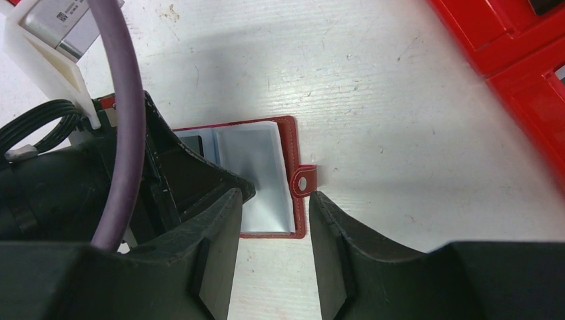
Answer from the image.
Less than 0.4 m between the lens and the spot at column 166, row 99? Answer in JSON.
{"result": true}
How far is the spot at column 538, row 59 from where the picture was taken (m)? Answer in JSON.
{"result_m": 0.147}
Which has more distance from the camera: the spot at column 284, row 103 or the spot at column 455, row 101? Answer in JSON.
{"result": "spot at column 284, row 103"}
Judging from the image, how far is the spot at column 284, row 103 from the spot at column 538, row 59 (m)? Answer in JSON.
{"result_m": 0.160}
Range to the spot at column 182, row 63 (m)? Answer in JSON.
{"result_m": 0.264}
